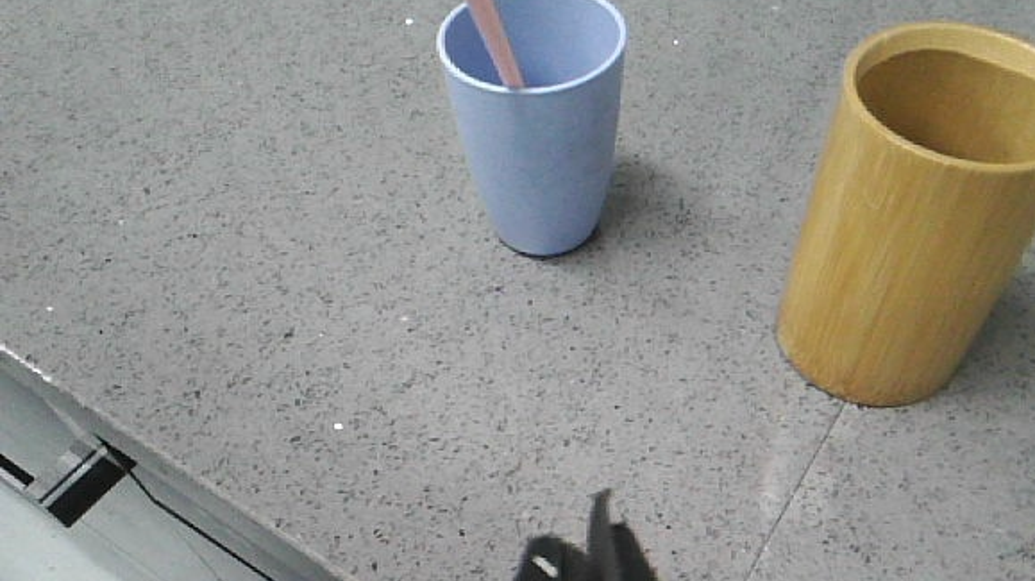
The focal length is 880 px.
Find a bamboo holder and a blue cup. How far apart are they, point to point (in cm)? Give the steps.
Bamboo holder: pixel (962, 129), depth ≈ 34.4 cm
Blue cup: pixel (538, 140), depth ≈ 36.2 cm
Gap across the image ≈ 16.5 cm
Depth gap = 36.2 - 34.4 = 1.8 cm
Straight-line distance = √(gap across the image² + depth gap²) = √(16.5² + 1.8²) = 16.6 cm
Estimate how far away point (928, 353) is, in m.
0.347
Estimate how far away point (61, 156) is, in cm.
48.9
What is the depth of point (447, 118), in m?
0.503
